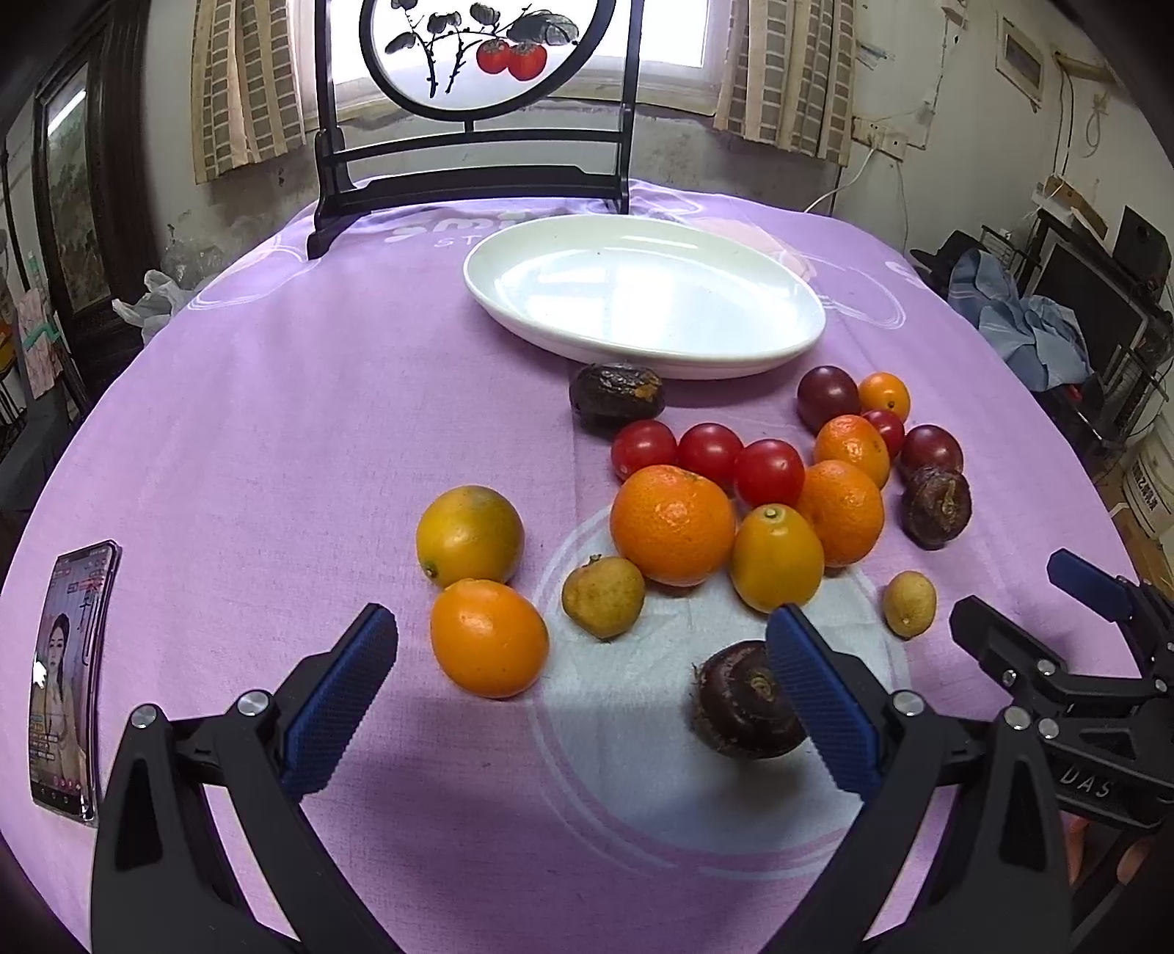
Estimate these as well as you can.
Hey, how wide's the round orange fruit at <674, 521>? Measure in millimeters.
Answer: It's about 44mm across.
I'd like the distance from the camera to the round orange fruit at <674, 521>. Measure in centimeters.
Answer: Estimated at 14.6cm.
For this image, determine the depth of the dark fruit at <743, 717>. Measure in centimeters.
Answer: 11.5cm from the camera.
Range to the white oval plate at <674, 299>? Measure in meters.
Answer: Close to 0.313m.
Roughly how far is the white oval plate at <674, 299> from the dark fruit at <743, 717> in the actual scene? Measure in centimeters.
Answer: Just about 28.7cm.
